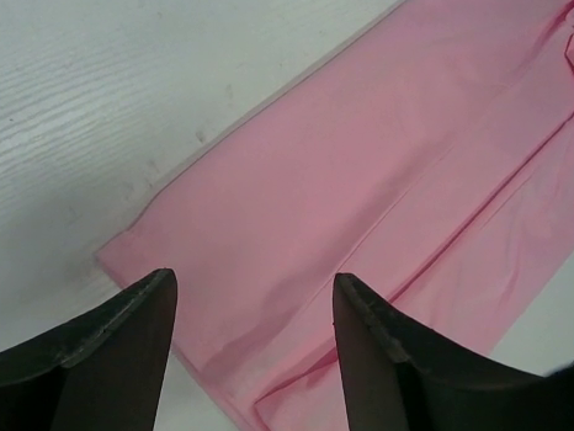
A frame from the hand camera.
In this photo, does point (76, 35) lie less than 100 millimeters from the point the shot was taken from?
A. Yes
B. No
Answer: B
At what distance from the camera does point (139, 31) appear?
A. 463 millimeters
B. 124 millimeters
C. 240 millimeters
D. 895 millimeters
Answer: C
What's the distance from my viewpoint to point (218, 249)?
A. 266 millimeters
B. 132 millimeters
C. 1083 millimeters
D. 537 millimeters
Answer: A
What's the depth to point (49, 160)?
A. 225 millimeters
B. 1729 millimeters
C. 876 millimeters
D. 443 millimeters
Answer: A
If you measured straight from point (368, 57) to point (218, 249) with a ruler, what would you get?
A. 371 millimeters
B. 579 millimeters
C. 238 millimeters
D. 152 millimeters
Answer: D
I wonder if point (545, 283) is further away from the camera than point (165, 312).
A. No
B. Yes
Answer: B
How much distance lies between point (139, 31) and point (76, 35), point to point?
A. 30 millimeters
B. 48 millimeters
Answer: A
